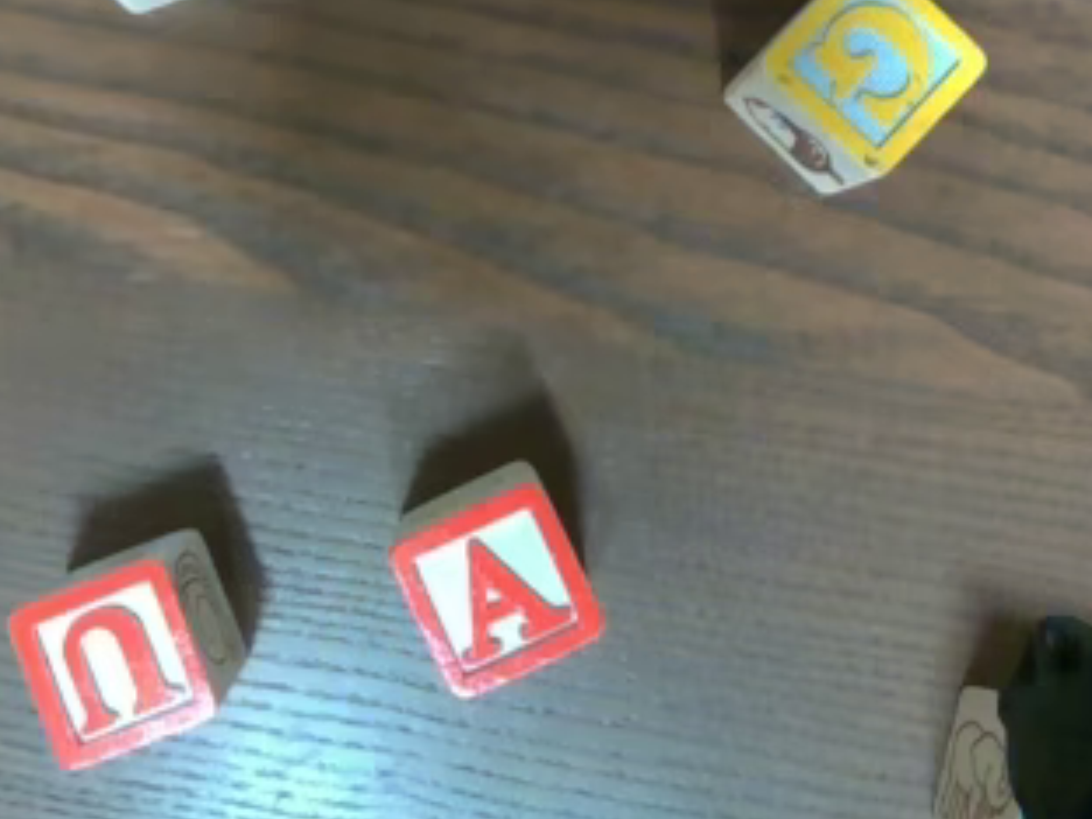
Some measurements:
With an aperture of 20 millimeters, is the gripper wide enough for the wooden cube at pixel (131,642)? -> no
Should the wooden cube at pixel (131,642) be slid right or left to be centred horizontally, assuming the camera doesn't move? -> right
